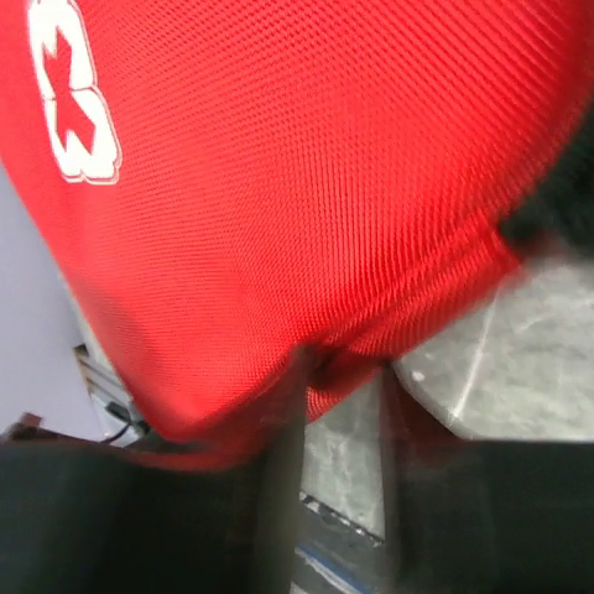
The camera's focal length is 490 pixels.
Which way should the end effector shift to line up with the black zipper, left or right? right
